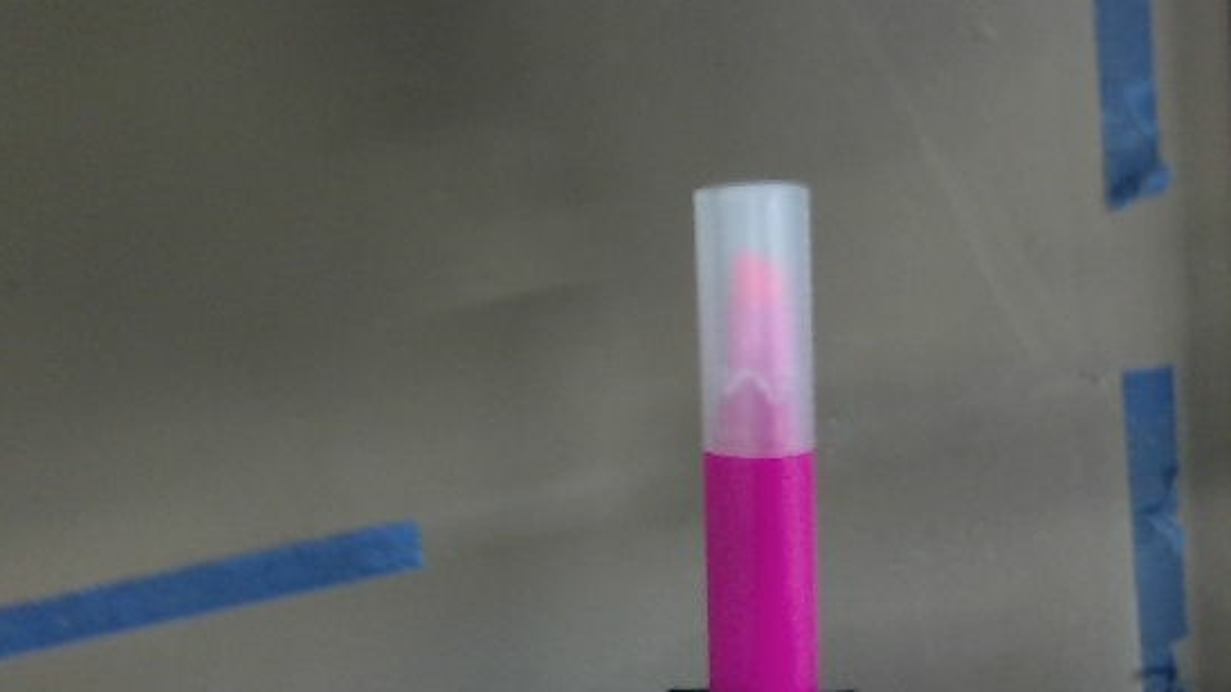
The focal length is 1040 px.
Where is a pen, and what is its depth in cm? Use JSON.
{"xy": [751, 228], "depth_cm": 14.3}
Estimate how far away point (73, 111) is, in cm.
16.7
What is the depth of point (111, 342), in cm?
17.7
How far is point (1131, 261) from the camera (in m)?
0.189
